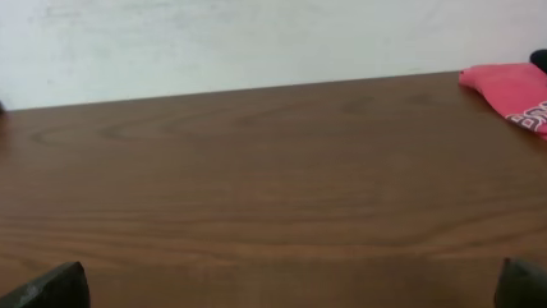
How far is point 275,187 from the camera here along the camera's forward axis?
0.41m

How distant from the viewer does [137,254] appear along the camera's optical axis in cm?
36.2

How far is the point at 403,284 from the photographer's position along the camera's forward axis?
29.2cm

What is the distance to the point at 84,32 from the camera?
604 mm

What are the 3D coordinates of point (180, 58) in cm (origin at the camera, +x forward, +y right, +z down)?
(60.7, -13.4, -14.0)

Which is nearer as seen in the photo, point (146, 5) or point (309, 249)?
point (309, 249)

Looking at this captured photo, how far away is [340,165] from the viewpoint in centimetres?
42.9

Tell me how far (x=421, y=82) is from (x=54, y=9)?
527 millimetres

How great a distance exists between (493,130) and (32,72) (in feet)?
2.17

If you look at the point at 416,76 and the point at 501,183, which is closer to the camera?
the point at 501,183

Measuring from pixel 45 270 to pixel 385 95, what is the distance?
1.420ft

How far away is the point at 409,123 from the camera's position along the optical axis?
481 millimetres

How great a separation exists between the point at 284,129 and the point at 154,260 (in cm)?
22.8

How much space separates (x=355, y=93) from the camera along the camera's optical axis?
0.56 metres

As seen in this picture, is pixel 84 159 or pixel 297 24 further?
pixel 297 24

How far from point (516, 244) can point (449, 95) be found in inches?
10.50

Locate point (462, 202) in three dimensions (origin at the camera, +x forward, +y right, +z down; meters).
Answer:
(0.353, 0.163, 0.042)

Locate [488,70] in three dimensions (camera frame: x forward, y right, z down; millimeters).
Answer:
(530, 284, -109)

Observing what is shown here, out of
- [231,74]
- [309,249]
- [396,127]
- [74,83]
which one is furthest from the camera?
[74,83]

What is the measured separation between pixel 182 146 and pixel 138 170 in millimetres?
60

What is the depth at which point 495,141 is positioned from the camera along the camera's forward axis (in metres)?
0.42

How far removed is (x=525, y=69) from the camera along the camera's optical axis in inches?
20.44

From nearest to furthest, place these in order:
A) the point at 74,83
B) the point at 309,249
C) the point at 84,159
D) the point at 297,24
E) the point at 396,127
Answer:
1. the point at 309,249
2. the point at 396,127
3. the point at 84,159
4. the point at 297,24
5. the point at 74,83
